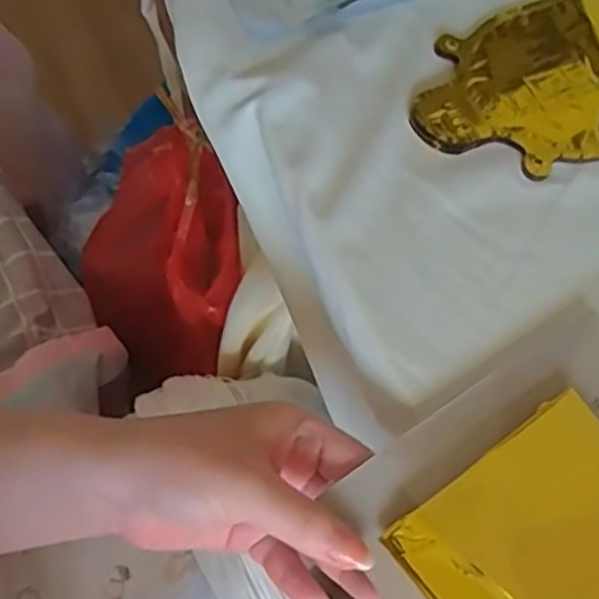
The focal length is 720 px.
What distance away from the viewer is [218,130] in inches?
16.30

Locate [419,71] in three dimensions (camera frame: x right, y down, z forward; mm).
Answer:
(68, -129, 416)

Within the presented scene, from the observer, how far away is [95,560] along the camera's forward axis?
46.7 cm

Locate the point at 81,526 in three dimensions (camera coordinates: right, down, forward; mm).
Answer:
(-103, 108, 333)

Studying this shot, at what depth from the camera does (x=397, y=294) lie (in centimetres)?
35.1

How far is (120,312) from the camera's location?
0.762 metres

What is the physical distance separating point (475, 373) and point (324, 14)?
23.1 centimetres

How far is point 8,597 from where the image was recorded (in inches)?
17.59

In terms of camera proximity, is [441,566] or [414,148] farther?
[414,148]

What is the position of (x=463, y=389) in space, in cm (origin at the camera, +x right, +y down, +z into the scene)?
(7.5, 4.2, 32.6)

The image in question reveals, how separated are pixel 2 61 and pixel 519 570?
1083mm

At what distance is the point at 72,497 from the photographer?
12.50 inches

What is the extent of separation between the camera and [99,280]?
29.69 inches

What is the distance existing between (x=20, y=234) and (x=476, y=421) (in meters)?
0.566

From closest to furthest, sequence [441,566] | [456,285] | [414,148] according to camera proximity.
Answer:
1. [441,566]
2. [456,285]
3. [414,148]

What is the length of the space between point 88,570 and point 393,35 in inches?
15.25

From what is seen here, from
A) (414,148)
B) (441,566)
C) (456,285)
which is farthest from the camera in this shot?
(414,148)

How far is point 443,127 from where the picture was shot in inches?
15.60

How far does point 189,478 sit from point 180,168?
341 mm

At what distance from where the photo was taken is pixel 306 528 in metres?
0.283

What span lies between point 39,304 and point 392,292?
46.5 centimetres
